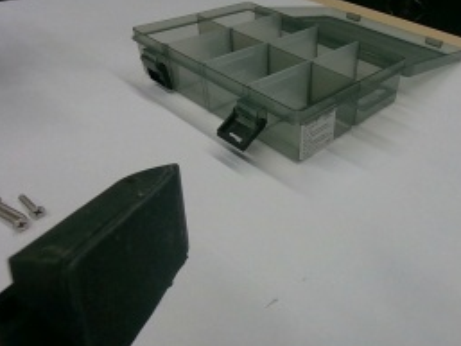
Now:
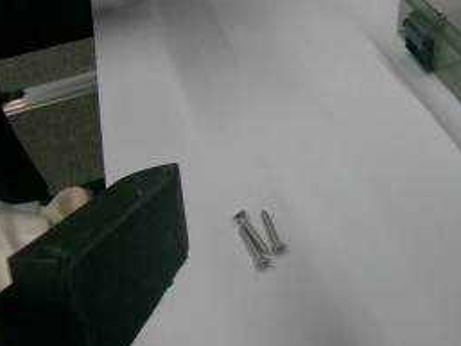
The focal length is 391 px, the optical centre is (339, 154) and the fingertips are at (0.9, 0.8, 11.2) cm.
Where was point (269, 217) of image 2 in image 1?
[26, 197]
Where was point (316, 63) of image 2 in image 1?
[70, 99]
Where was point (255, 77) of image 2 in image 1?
[6, 115]
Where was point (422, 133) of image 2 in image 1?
[167, 125]
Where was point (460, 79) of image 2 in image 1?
[196, 90]
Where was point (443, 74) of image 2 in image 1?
[184, 90]
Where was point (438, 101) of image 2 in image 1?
[179, 106]
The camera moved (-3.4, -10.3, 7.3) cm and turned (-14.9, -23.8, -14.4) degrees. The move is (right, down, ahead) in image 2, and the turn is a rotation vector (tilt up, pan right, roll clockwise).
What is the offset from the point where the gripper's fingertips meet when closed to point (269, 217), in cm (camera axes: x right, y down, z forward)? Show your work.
In image 1: (26, 197)
Lens distortion: small
With the camera's turn undone = (26, 197) rotated by (14.9, 23.8, 14.4) degrees = (241, 48)
Disparity in y = 48 − 217 = -169 px
Pixels from centre = 48 − 154 = -106 px
Depth = (focal length × move down − pixels from centre × move ahead) / disparity = (391 × (-10.3) − (-106) × 7.3) / (-169) = (-4027.3 − (-773.8)) / (-169) = -3253.5 / (-169) = 19.3 cm
Right of the camera = (x − centre x) × depth / focal length = (269 − 339) × 19.3 / 391 = -3.5 cm
Down from the camera = (y − centre y) × depth / focal length = (217 − 154) × 19.3 / 391 = 3.1 cm
From the fingertips = (right, down, depth) − fingertips = (-3.5, 3.1, 19.3) − (0.9, 0.8, 11.2) = (-4.4, 2.3, 8.1) cm
Between the fingers? no
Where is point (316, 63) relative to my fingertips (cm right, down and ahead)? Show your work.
In image 1: (70, 99)
Lens distortion: small
With the camera's turn undone = (70, 99) rotated by (14.9, 23.8, 14.4) degrees = (283, -35)
Disparity in y = -35 − 63 = -98 px
Pixels from centre = -35 − 154 = -189 px
Depth = (focal length × move down − pixels from centre × move ahead) / disparity = (391 × (-10.3) − (-189) × 7.3) / (-98) = (-4027.3 − (-1379.7)) / (-98) = -2647.6 / (-98) = 27.0 cm
Right of the camera = (x − centre x) × depth / focal length = (316 − 339) × 27.0 / 391 = -1.6 cm
Down from the camera = (y − centre y) × depth / focal length = (63 − 154) × 27.0 / 391 = -6.3 cm
From the fingertips = (right, down, depth) − fingertips = (-1.6, -6.3, 27.0) − (0.9, 0.8, 11.2) = (-2.5, -7.1, 15.8) cm
Between the fingers? no
